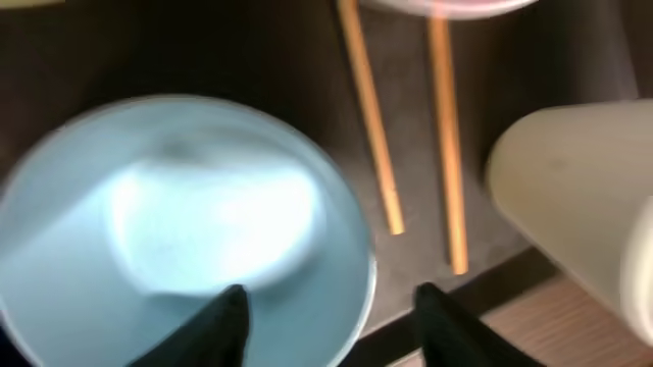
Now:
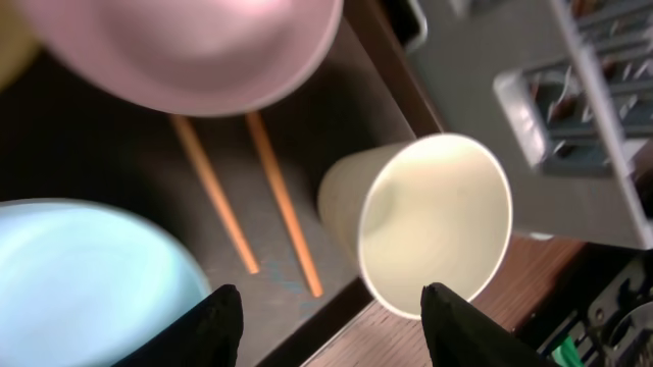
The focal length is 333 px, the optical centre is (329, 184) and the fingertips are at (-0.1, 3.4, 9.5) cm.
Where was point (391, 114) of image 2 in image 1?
[613, 61]
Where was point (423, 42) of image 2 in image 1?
out of view
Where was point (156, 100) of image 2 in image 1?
out of view
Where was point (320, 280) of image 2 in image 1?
[468, 257]
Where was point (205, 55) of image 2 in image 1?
out of view
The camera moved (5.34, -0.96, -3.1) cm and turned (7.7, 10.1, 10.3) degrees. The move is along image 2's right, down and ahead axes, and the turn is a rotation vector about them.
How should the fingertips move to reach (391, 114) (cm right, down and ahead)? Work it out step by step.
In image 1: (613, 61)
Lens distortion: small
With the camera's turn undone = (613, 61) rotated by (-7.7, -10.1, -10.3) degrees = (497, 84)
Shift in x = 497 - 391 = 106 px
Pixels from centre = 497 - 329 = 168 px
Depth = (focal length × move right - pixels from centre × move ahead) / shift = (333 × 5.34 - 168 × (-3.1)) / 106 = (1778.22 - (-520.8)) / 106 = 2299.02 / 106 = 21.7 cm
Right of the camera = (x - centre x) × depth / focal length = (391 - 329) × 21.7 / 333 = 4.0 cm
Down from the camera = (y - centre y) × depth / focal length = (114 - 184) × 21.7 / 333 = -4.6 cm
From the fingertips = (right, down, depth) - fingertips = (4.0, -4.6, 21.7) - (-0.1, 3.4, 9.5) = (4.1, -8.0, 12.2) cm
Between the fingers? no
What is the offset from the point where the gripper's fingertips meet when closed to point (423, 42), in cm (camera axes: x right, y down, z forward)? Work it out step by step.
In image 1: out of view, so can't triangulate
Depth by eye ≈ 18.5 cm
Right of the camera = (x - centre x) × depth / focal length = (423 - 329) × 18.5 / 333 = 5.2 cm
Down from the camera = (y - centre y) × depth / focal length = (42 - 184) × 18.5 / 333 = -7.9 cm
From the fingertips = (right, down, depth) - fingertips = (5.2, -7.9, 18.5) - (-0.1, 3.4, 9.5) = (5.3, -11.3, 9.0) cm
Between the fingers? no
